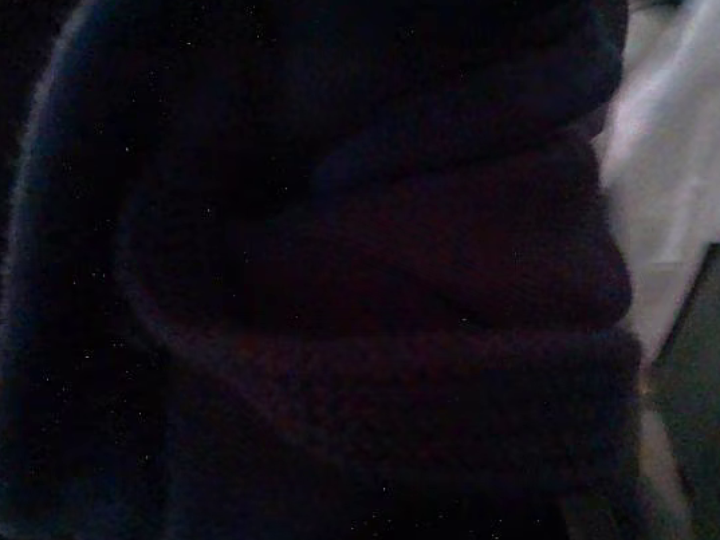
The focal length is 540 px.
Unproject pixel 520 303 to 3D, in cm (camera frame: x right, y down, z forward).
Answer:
(1.8, 0.4, 6.1)

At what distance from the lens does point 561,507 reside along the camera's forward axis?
0.198 feet

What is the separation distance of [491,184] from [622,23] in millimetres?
36

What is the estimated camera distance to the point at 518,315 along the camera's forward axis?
6.1 centimetres

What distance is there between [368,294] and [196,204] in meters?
0.021

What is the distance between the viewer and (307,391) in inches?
2.19

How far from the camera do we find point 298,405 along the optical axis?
0.056 meters

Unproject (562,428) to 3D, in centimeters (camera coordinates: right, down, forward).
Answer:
(2.2, 1.7, 6.0)

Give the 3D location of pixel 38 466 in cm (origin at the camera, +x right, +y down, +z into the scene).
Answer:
(-3.9, 2.4, 6.4)

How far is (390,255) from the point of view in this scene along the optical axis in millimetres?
59

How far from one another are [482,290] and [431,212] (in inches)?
0.40

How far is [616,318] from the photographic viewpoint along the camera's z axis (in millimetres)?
67

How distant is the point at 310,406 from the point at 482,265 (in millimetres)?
24

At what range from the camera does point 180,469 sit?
61 mm

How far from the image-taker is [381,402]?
0.183ft

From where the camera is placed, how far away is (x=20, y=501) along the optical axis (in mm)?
64
